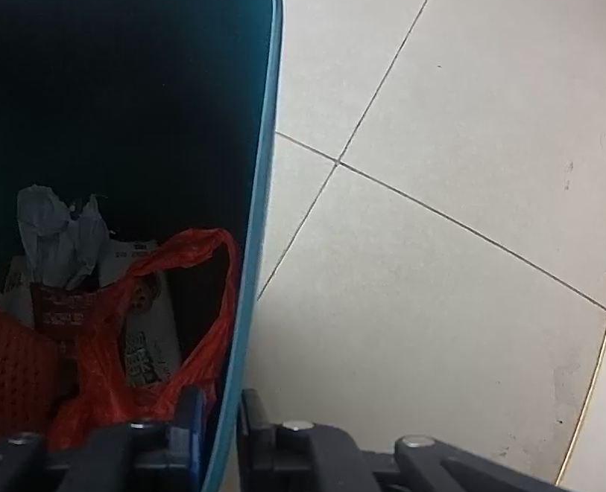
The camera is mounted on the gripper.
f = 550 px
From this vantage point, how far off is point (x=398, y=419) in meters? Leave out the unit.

0.384

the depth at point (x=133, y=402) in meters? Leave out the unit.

0.256

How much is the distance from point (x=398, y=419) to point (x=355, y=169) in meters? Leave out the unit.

0.206

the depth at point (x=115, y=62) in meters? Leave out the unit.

0.199

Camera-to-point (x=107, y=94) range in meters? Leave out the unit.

0.218

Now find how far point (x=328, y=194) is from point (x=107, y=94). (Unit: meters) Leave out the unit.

0.255

